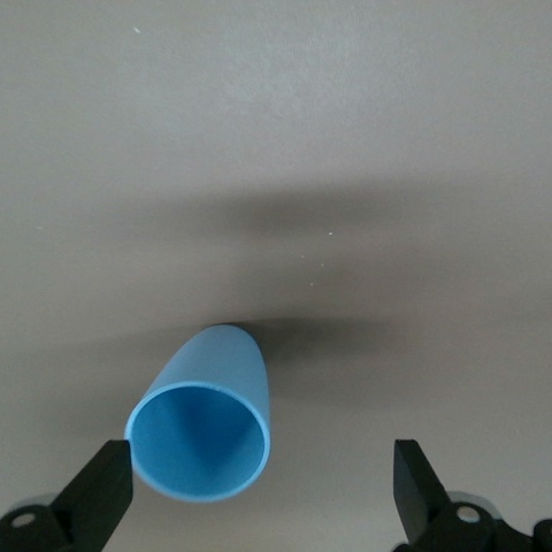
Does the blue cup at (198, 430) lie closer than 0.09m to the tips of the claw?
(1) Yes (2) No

2

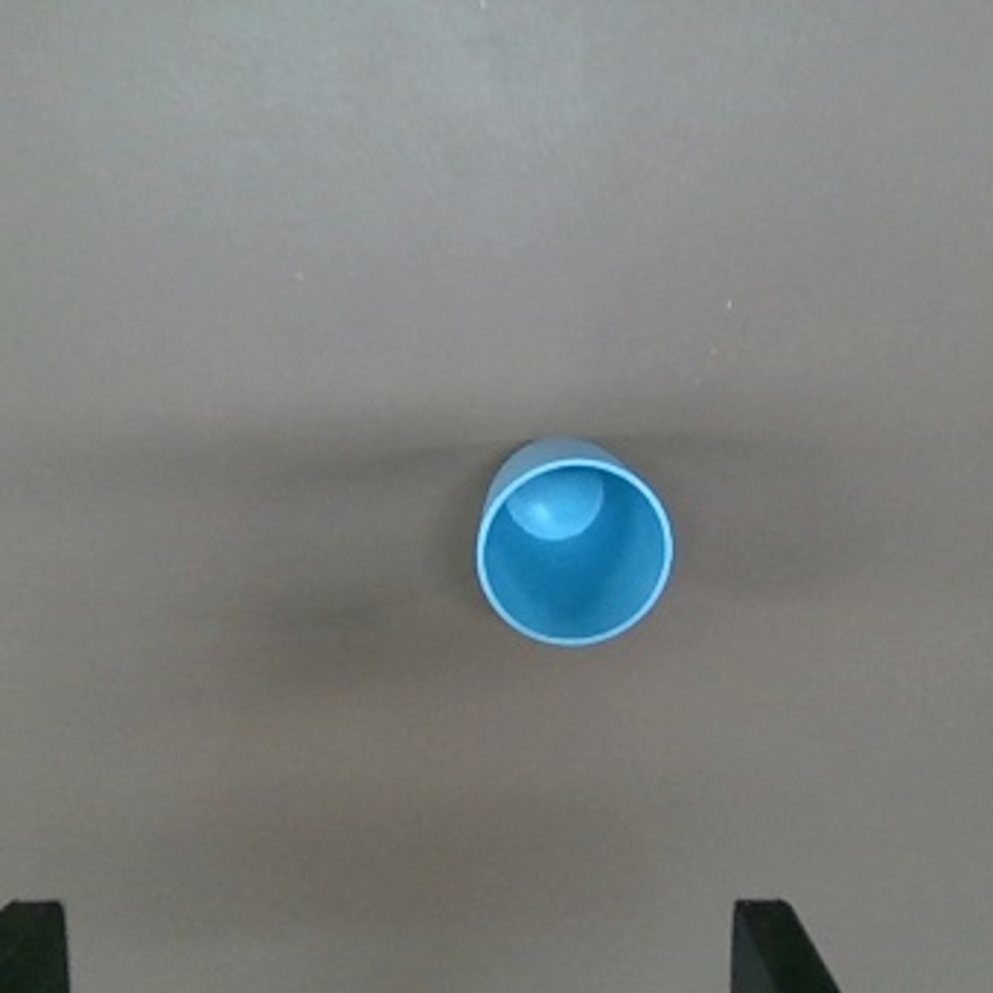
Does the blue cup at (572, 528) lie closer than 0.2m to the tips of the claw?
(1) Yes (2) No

2

